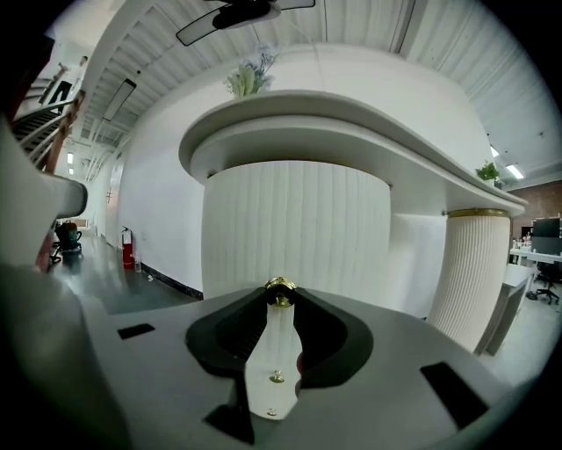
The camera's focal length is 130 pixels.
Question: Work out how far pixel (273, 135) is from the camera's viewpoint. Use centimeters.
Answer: 12.1

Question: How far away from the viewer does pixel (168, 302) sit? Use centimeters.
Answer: 71.2

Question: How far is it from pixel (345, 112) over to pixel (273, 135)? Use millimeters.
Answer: 73

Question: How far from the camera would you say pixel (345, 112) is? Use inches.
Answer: 3.6

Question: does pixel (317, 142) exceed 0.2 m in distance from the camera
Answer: nope

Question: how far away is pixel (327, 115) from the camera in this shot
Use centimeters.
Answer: 10.0

